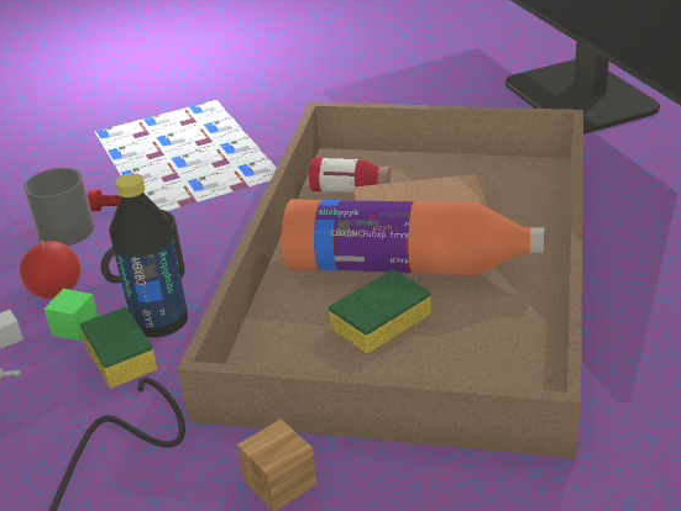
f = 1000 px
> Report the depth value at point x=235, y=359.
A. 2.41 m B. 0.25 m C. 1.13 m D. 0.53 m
C. 1.13 m
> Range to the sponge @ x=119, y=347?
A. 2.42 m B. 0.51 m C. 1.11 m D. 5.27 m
C. 1.11 m
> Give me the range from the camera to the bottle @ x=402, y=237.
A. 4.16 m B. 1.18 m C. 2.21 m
B. 1.18 m
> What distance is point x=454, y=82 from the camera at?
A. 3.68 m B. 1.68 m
B. 1.68 m
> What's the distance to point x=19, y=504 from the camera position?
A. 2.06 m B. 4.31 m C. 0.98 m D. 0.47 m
C. 0.98 m
